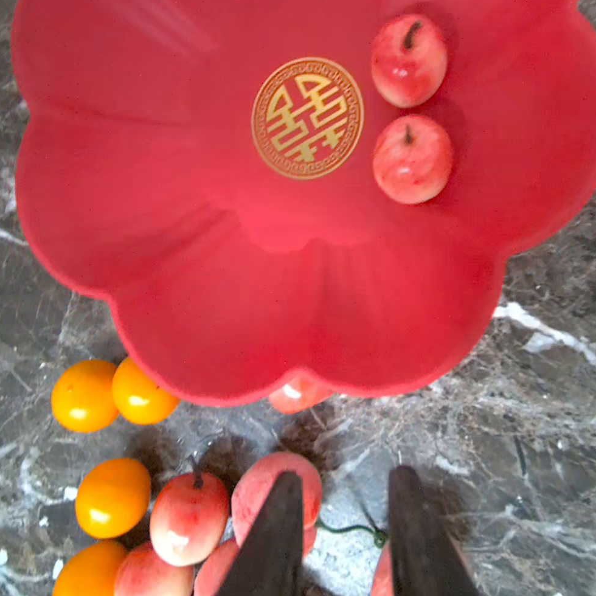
(1) Sorting detections by x descending, would the fruit bowl at [207, 208] come after or before an object sitting exactly at the image centre?
Options: after | before
Solution: after
(2) Is the orange fruit at [85, 411]'s pixel x-coordinate greater than half the image width?
Options: no | yes
Solution: no
(3) Would the orange fruit at [85, 411] sit on the left once the photo is rotated through 180 degrees?
Options: no | yes
Solution: no
